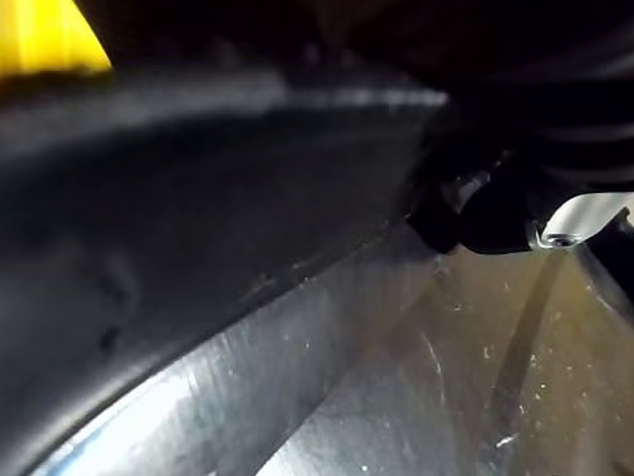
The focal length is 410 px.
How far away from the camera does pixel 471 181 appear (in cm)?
8.3

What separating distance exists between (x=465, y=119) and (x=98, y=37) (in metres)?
0.059

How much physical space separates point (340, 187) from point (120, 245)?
0.112 feet

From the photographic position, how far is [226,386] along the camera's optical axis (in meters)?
0.067

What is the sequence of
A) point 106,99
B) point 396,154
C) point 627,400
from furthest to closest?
point 627,400 > point 396,154 > point 106,99

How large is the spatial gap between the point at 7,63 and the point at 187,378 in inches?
2.26

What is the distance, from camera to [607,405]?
11.9 cm

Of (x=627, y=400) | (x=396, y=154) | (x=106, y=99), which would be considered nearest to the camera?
(x=106, y=99)

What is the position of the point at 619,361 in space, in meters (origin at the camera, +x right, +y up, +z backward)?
(0.104, -0.042, -0.129)

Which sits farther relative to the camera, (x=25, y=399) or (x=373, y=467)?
(x=373, y=467)

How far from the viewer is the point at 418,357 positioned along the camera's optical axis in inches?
3.50

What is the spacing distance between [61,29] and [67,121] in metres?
0.037

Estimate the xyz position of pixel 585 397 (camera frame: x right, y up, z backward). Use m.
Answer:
(0.083, -0.050, -0.117)

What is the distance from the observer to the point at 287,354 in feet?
0.243

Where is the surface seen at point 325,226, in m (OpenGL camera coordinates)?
(0.002, 0.002, -0.075)

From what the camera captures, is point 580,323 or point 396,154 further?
point 580,323

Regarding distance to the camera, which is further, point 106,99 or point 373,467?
point 373,467

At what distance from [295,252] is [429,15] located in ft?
0.134

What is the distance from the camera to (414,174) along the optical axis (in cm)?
7.7

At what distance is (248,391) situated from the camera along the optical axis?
68 mm

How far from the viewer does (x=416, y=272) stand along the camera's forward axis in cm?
9.4

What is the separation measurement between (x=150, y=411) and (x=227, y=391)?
12 mm

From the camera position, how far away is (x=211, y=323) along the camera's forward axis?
2.65 inches
